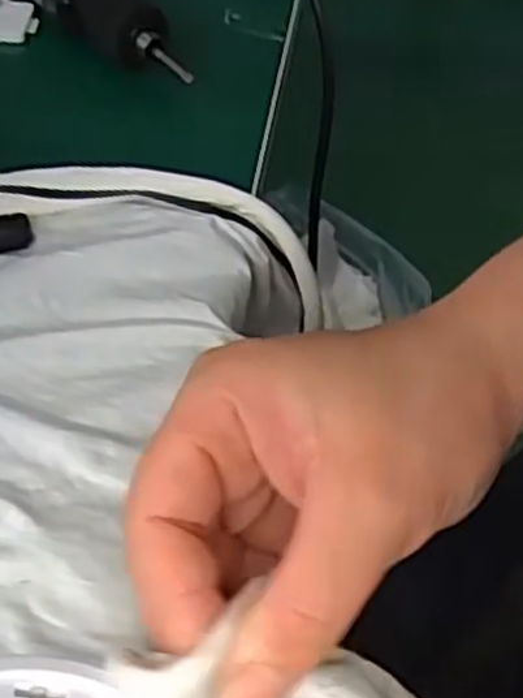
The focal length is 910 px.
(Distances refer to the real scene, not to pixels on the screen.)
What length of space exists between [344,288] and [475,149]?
0.929 metres

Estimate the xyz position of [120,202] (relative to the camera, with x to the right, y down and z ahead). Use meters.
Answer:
(-0.058, -0.059, 0.378)

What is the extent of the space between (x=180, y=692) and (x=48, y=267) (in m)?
0.198

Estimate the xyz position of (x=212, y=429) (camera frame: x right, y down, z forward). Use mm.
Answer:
(-12, 19, 219)

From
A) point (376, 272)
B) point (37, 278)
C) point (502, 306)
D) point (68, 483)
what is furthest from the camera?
point (376, 272)

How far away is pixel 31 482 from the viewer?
30.0 cm

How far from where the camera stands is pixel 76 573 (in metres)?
0.275

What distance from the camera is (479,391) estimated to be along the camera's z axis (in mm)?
227

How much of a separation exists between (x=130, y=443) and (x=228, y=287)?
8.4 cm

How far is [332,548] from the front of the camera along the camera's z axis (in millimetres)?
208

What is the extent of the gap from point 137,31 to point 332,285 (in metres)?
0.488

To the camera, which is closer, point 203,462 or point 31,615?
point 203,462

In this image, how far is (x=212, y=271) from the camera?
1.193 feet

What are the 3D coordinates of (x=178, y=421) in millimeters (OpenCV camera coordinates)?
(-20, 18, 221)

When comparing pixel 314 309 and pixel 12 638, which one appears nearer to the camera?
pixel 12 638

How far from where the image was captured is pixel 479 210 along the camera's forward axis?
5.795 feet

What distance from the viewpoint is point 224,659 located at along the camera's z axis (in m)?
0.203

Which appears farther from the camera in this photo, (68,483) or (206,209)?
(206,209)

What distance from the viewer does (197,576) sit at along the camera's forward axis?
0.703ft

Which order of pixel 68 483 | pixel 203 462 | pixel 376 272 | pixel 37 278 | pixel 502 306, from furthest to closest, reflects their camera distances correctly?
pixel 376 272, pixel 37 278, pixel 68 483, pixel 502 306, pixel 203 462

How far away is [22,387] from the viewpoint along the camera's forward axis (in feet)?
1.067

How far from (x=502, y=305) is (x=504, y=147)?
1.574 meters

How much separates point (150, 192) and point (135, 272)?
0.041 m
